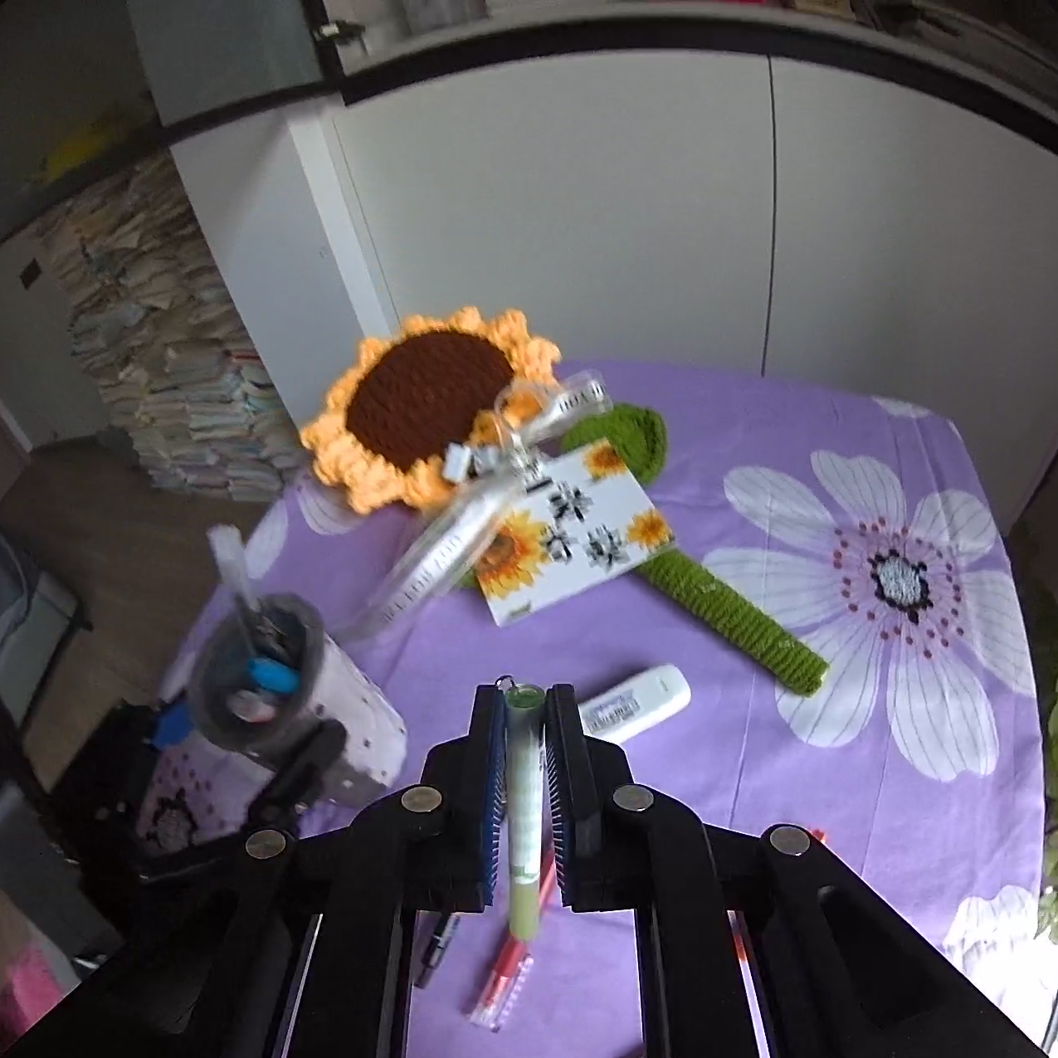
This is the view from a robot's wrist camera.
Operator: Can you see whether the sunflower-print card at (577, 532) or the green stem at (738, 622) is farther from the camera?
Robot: The sunflower-print card is deeper.
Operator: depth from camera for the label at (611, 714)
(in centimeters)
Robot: About 23.1 cm from the camera.
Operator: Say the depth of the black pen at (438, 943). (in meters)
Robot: The depth is 0.187 m.
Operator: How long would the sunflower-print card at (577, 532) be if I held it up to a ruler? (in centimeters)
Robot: 10.5 cm or so.
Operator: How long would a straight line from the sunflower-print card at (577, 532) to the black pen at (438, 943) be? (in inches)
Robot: Straight line: 8.9 in.
